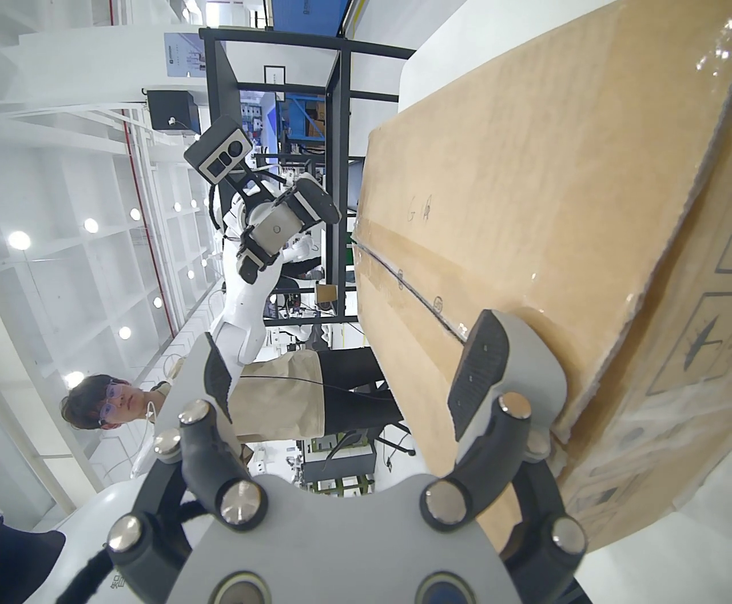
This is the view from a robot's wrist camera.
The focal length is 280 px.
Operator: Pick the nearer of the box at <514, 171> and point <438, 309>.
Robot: The box at <514, 171>.
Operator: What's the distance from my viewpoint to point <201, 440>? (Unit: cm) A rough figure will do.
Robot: Approx. 7 cm.
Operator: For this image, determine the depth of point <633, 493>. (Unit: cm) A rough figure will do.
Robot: Approx. 11 cm.
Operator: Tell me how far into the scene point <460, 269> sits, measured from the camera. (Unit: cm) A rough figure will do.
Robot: Approx. 14 cm.
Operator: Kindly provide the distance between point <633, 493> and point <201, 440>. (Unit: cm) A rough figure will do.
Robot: Approx. 18 cm.
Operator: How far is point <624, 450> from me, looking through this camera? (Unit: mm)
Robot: Approx. 86 mm.
